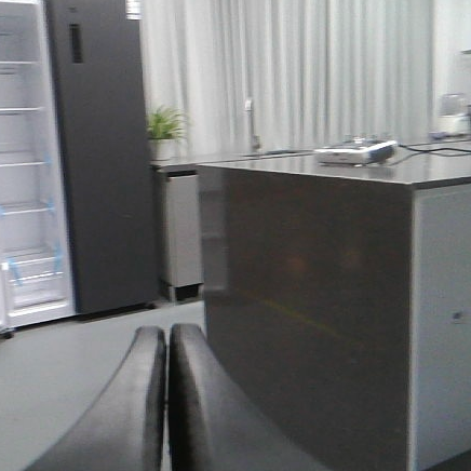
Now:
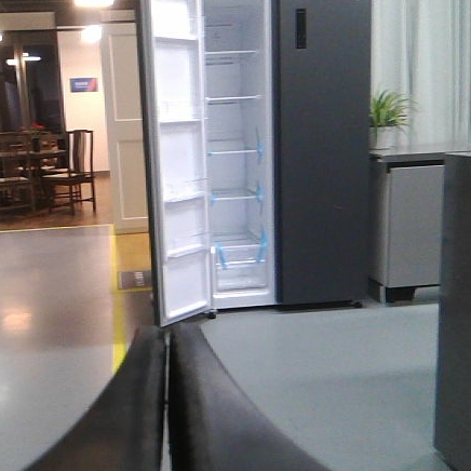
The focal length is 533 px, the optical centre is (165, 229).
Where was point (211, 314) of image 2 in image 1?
[7, 334]
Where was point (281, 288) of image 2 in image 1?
[79, 299]
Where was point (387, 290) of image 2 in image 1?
[176, 289]
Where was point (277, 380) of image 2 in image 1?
[72, 391]
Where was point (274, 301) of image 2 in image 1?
[74, 312]
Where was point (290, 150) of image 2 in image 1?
[76, 162]
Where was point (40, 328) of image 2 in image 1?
out of view
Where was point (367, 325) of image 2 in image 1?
[158, 324]
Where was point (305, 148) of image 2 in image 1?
[90, 160]
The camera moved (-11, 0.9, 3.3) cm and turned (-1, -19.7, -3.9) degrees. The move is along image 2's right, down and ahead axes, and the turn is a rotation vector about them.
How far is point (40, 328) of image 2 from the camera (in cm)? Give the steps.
In image 1: out of view, so can't triangulate
Depth by eye: about 282.5 cm
